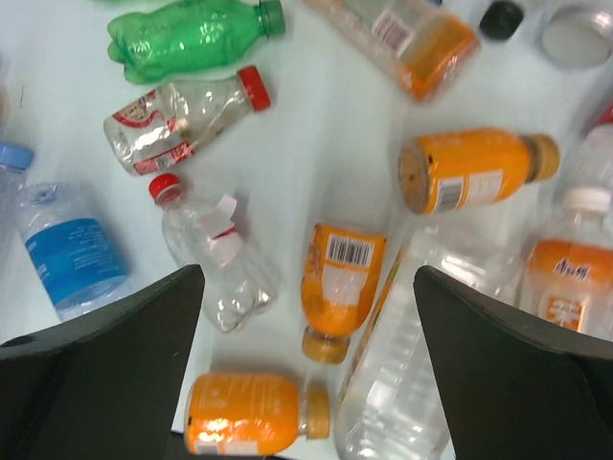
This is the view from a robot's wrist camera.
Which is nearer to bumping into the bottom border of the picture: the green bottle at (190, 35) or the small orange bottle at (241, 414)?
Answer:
The small orange bottle
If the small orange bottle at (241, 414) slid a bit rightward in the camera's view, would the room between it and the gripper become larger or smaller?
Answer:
Smaller
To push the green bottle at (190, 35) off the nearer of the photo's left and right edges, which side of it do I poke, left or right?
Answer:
Right
